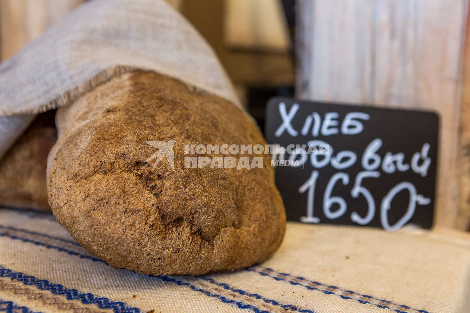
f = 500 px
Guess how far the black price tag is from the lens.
44.4cm.
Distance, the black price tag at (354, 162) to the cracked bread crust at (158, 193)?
21.0cm.
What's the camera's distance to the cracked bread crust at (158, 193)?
29.9cm.
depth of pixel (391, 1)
48.2cm.
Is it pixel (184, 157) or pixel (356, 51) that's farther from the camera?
Pixel (356, 51).
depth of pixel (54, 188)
30.1cm.
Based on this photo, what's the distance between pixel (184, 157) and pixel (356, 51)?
26.3cm.
